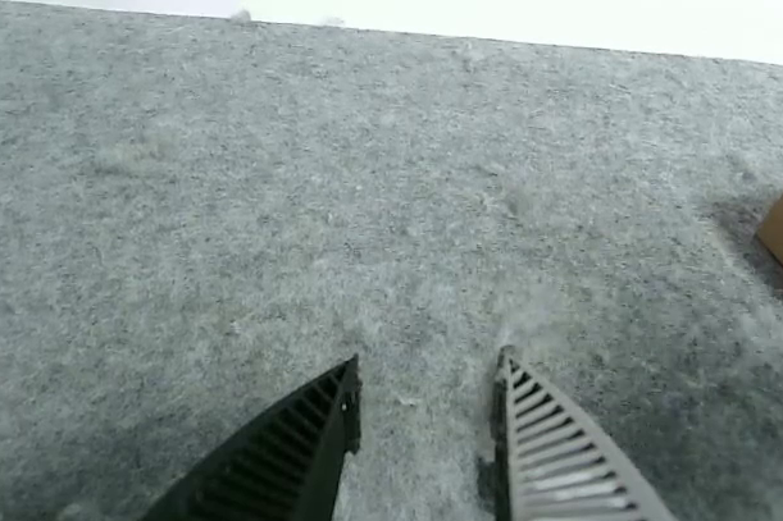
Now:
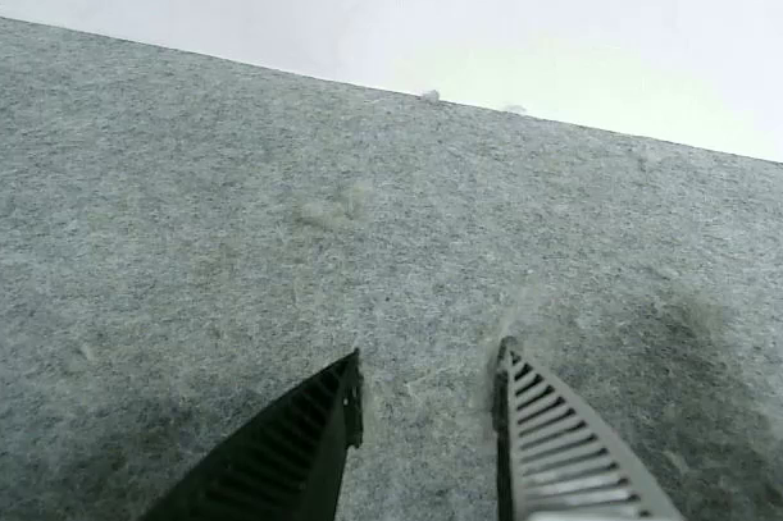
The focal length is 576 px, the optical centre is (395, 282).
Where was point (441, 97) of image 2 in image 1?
[253, 17]
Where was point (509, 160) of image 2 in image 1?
[332, 77]
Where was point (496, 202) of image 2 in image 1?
[320, 122]
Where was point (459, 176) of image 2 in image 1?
[278, 99]
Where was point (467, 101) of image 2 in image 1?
[281, 18]
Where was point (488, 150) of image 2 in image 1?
[309, 68]
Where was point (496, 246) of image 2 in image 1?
[323, 167]
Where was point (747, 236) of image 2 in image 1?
[568, 122]
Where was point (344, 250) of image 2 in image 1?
[154, 195]
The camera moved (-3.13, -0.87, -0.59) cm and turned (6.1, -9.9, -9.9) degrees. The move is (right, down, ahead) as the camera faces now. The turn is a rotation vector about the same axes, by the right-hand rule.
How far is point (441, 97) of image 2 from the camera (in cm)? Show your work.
Same point in image 1: (253, 17)
Lens distortion: small
Corrected for the turn = (253, 17) rotated by (-6.1, 9.9, 9.9) degrees = (398, 82)
Parallax in x = 398 − 441 = -43 px
Pixels from centre = 398 − 395 = 3 px
Depth = (focal length × move right − pixels from centre × move ahead) / parallax = (576 × (-3.13) − 3 × (-0.59)) / (-43) = (-1802.88 − (-1.77)) / (-43) = -1801.11 / (-43) = 41.9 cm
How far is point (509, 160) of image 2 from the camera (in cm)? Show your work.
Same point in image 1: (332, 77)
Lens distortion: small
Corrected for the turn = (332, 77) rotated by (-6.1, 9.9, 9.9) degrees = (462, 144)
Parallax in x = 462 − 509 = -47 px
Pixels from centre = 462 − 395 = 67 px
Depth = (focal length × move right − pixels from centre × move ahead) / parallax = (576 × (-3.13) − 67 × (-0.59)) / (-47) = (-1802.88 − (-39.53)) / (-47) = -1763.35 / (-47) = 37.5 cm
